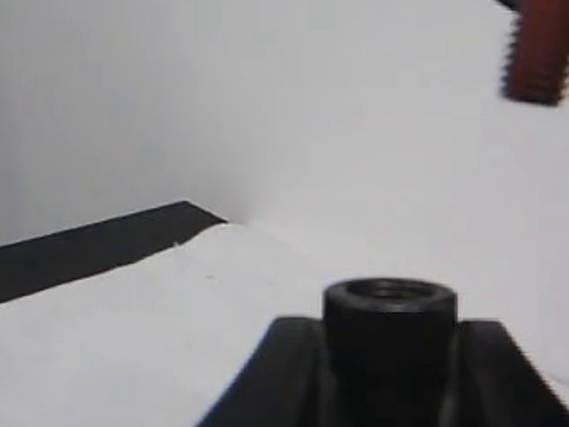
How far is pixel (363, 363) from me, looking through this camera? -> 10.5 cm.
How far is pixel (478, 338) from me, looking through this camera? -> 10.9 cm.
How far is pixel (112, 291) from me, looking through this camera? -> 72.1 cm.
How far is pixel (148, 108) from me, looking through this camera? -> 91.1 cm.
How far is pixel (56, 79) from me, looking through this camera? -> 96.7 cm.
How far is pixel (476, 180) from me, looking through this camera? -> 72.5 cm.
